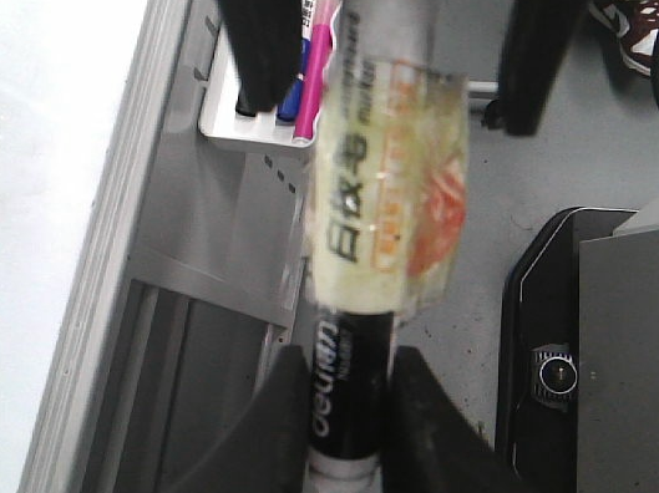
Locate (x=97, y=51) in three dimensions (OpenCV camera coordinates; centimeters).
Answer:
(-10.2, -8.6, 27.2)

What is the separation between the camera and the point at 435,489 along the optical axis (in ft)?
0.236

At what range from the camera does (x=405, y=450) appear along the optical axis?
0.289 ft

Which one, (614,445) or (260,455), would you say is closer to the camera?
(260,455)

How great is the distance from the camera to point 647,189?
105.4cm

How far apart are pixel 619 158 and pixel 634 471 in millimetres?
614

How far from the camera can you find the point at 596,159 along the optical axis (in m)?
1.080

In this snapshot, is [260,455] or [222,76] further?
[222,76]

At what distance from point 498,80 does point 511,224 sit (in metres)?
1.037

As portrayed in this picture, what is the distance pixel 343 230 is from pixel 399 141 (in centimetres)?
1.6

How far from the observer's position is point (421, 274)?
102 millimetres

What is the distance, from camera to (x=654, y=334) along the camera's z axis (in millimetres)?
623

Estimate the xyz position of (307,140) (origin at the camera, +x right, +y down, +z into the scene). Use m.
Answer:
(-0.016, -0.074, 0.425)

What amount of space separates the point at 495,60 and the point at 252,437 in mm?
1168

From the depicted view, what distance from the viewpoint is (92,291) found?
10.45 inches

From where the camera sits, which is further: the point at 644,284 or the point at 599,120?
the point at 599,120

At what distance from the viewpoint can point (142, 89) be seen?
0.281 metres

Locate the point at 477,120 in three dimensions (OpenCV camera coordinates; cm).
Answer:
(27.8, -23.7, 113.4)

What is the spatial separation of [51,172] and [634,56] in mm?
1053

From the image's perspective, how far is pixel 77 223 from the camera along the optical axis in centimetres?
26.5

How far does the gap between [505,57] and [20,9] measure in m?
0.237

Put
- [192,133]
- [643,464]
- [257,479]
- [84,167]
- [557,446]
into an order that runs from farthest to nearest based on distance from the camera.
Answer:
[557,446] → [643,464] → [192,133] → [84,167] → [257,479]

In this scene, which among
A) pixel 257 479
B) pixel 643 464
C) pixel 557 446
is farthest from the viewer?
pixel 557 446
